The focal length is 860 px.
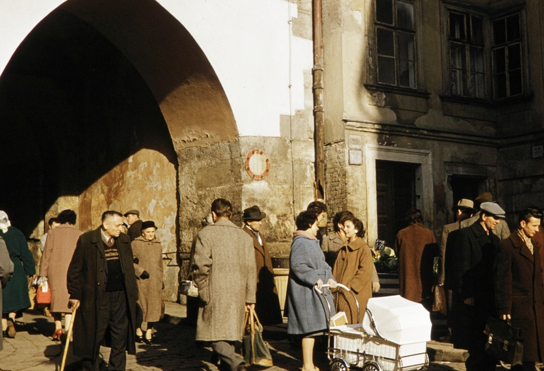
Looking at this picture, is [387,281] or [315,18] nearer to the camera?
[387,281]

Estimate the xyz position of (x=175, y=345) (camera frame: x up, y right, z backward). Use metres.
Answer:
(-1.99, -1.19, -10.85)

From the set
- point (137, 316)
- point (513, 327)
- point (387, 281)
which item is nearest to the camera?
point (513, 327)

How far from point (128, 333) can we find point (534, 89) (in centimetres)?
1081

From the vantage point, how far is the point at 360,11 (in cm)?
1542

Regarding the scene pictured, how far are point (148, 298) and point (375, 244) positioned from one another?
15.9 feet

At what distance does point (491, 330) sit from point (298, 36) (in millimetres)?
8772

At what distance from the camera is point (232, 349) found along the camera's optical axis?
781 cm

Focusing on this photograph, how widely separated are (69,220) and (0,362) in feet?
7.77

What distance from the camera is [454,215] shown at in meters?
16.0

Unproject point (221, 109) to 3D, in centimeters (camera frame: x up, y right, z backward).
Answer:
(129, -85, -1474)

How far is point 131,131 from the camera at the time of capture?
17334 mm

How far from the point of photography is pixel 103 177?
18143mm

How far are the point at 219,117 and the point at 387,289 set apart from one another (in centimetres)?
435

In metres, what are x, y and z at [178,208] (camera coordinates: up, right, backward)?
(-0.42, -1.69, -15.81)

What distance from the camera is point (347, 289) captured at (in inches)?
336

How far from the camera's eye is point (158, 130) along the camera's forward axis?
16.6 metres

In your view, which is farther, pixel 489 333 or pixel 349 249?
pixel 349 249

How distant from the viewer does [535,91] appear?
1630cm

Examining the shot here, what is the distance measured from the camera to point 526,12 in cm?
1648

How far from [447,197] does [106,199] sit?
22.9 feet

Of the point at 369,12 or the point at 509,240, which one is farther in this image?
the point at 369,12

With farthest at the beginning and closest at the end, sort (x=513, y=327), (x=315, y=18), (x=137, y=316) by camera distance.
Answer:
(x=315, y=18), (x=137, y=316), (x=513, y=327)
